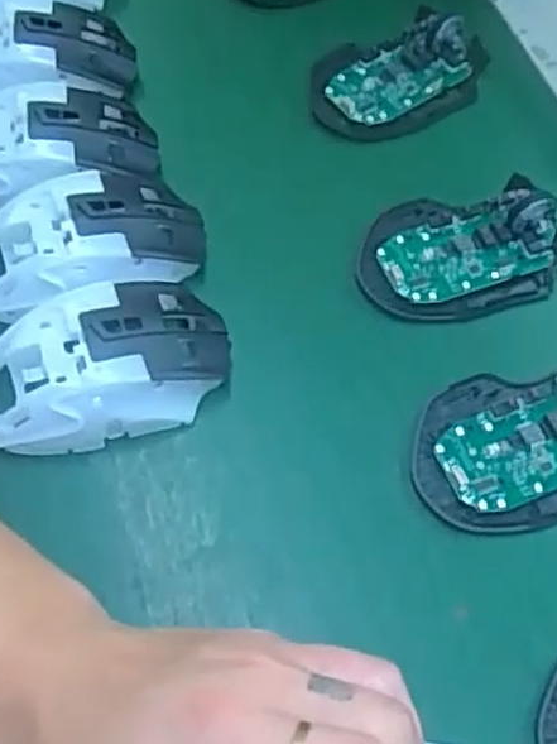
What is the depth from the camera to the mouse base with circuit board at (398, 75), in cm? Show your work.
Edges: (313, 118), (480, 42)
Actual size parallel to the image plane ~ 10.9 cm
Size in pixels = sqrt((480 - 313)**2 + (118 - 42)**2) = 183 px
Focal length ~ 870 px
Depth = focal length * actual size / size in pixels = 870 * 10.9 / 183 = 51.8 cm
